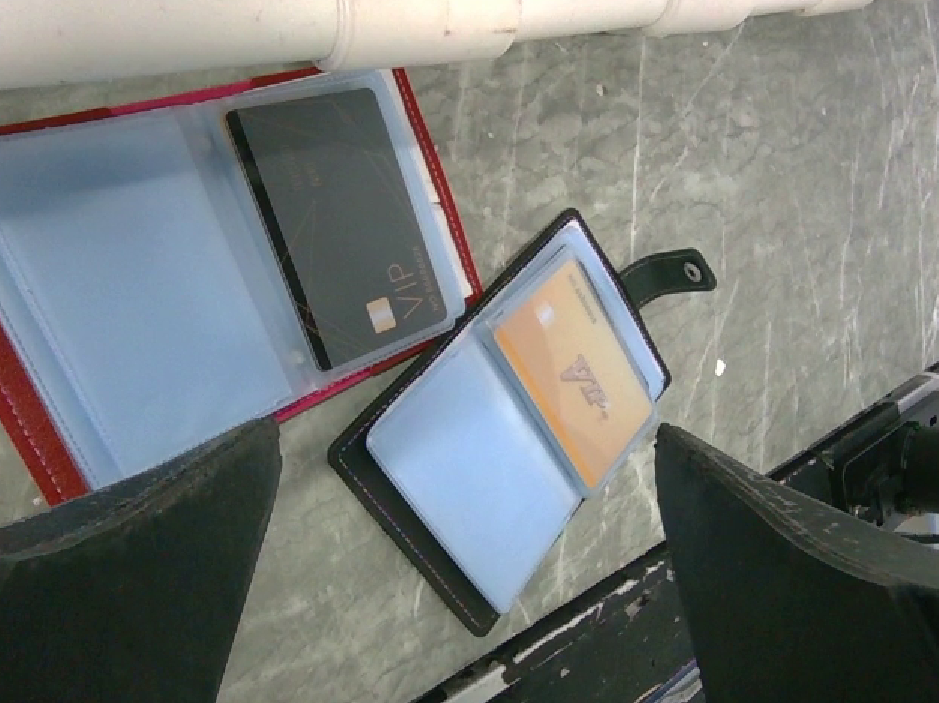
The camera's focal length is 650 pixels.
Operator: If the aim is to nudge the orange card near 557,339 so it ends up further from the dark card near 314,144, should the gripper contact the orange card near 557,339 on its left or right side from the camera's perspective?
Robot: left
Operator: Suppose someone nudged the dark card near 314,144 closer to the gripper. In the camera's view, would it shift left or right?
Robot: right
